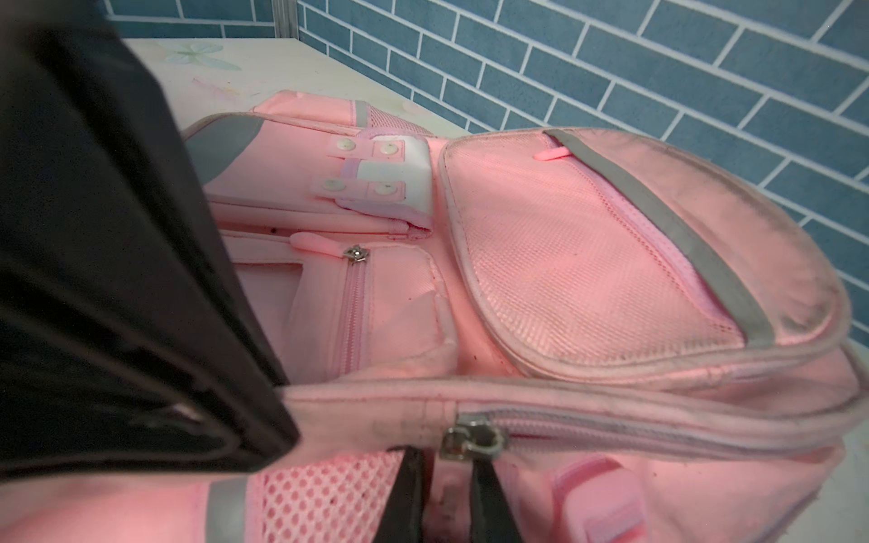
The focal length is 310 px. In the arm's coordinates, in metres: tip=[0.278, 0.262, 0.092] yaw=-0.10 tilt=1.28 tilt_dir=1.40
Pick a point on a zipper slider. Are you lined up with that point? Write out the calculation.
Zipper slider: at (475, 440)
Spot straight below the gripper: (438, 459)
Gap right in the image ~ 0.004 m
Gap up in the image ~ -0.003 m
Image right, in the arm's axes = (cos(yaw), sin(yaw)) = (cos(-0.10), sin(-0.10)) = (0.995, -0.100)
Image up, in the arm's axes = (-sin(yaw), cos(yaw)) = (0.100, 0.995)
Move = gap right * image right + gap up * image up = 0.004 * (0.995, -0.100) + (-0.003) * (0.100, 0.995) = (0.004, -0.003) m
New position = tip + move = (0.278, 0.262) + (0.004, -0.003) = (0.282, 0.259) m
Length of the move = sqrt(0.004**2 + (-0.003)**2) = 0.005 m
Lined up (within 0.02 m)? 0.005 < 0.02, so yes
